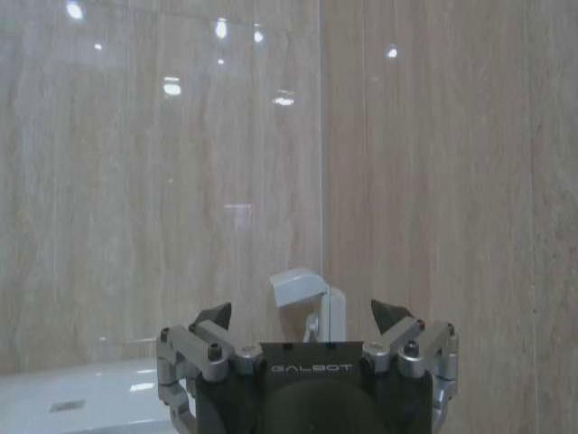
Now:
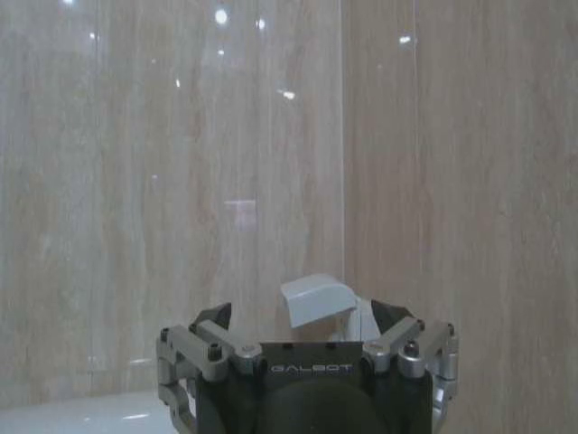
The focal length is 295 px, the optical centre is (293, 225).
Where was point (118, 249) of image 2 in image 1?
[143, 248]
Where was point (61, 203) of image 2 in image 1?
[99, 213]
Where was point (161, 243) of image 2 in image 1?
[176, 244]
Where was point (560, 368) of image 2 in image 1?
[429, 317]
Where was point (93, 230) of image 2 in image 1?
[123, 233]
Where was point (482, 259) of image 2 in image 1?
[398, 252]
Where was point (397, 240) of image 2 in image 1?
[355, 240]
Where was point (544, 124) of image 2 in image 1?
[424, 167]
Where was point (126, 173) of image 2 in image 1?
[149, 188]
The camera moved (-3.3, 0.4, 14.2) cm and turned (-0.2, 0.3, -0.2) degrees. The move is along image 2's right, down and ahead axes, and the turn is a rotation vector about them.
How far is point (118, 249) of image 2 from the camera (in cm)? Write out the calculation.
Match in image 1: (143, 248)
Lens distortion: small, but non-square pixels can throw off triangulation
Depth ~ 51.5 cm
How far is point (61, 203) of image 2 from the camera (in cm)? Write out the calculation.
Match in image 1: (99, 213)
Lens distortion: small
Corrected for the turn = (99, 213) rotated by (0.2, -0.3, 0.2) degrees = (97, 211)
Disparity in x = 97 - 61 = 36 px
Pixels from centre = 97 - 293 = -196 px
Depth = (focal length * move right - pixels from centre * move ahead) / disparity = (295 * (-3.3) - (-196) * 14.2) / 36 = (-973.5 - (-2783.2)) / 36 = 1809.7 / 36 = 50.3 cm
